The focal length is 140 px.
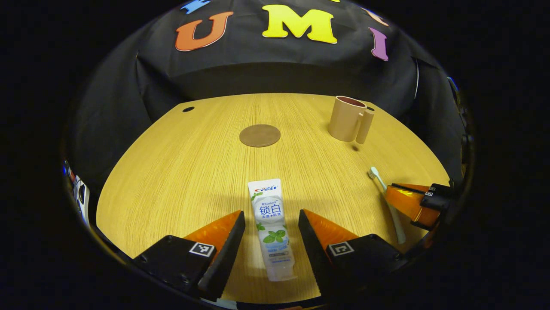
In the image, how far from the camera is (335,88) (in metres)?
0.530

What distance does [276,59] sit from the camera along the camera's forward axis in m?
0.429

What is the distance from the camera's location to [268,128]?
31.9 centimetres

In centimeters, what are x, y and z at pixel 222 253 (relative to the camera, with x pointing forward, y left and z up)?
(6.8, 3.5, -7.5)

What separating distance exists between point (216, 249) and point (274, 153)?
20.4 cm

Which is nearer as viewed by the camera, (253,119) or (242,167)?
(242,167)

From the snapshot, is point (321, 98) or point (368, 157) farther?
point (321, 98)

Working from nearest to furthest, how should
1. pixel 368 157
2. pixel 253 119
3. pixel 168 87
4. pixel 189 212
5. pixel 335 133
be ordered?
1. pixel 189 212
2. pixel 368 157
3. pixel 335 133
4. pixel 253 119
5. pixel 168 87

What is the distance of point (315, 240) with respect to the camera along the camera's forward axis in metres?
0.086

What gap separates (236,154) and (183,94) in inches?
21.43

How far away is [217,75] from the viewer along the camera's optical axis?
1.500ft

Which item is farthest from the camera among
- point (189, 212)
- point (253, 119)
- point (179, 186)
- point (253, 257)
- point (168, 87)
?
point (168, 87)

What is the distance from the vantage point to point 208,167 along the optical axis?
220 mm

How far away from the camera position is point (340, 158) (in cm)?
24.0

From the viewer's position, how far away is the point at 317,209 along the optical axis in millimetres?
164

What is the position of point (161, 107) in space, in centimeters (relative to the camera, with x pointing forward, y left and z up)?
(47.4, 55.5, 28.1)

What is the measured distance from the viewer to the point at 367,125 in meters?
0.205

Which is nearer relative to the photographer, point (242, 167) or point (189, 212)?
point (189, 212)

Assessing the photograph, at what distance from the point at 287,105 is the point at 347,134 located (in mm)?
258

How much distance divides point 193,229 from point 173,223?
0.117 ft

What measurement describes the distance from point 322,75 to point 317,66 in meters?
0.055

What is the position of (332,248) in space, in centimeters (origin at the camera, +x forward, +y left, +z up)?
(6.5, -3.9, -6.7)

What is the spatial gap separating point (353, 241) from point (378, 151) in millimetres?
284
